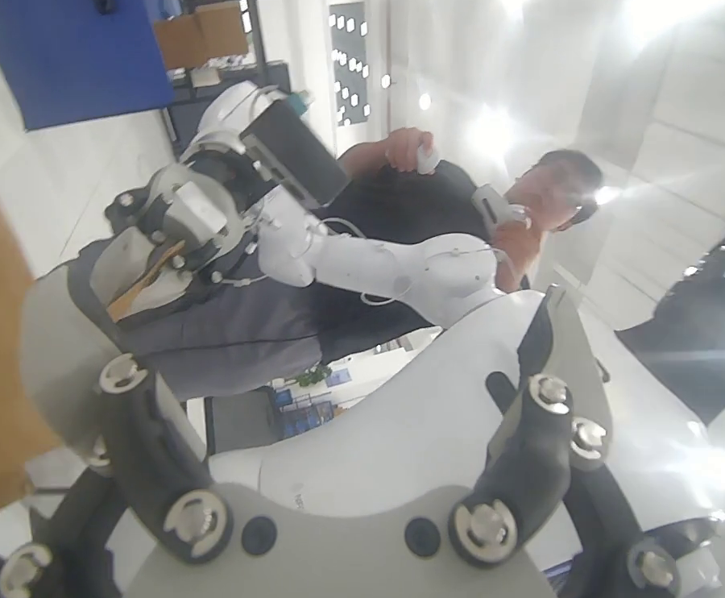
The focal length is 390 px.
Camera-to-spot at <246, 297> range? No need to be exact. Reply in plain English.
Estimated at 80 centimetres.
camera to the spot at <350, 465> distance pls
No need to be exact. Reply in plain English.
It's 41 centimetres away.
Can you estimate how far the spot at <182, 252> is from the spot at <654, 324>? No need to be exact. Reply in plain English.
Approximately 53 centimetres.
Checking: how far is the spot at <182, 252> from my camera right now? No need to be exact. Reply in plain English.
26 centimetres, roughly.
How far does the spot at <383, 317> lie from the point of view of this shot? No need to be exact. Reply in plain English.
85 centimetres or so.
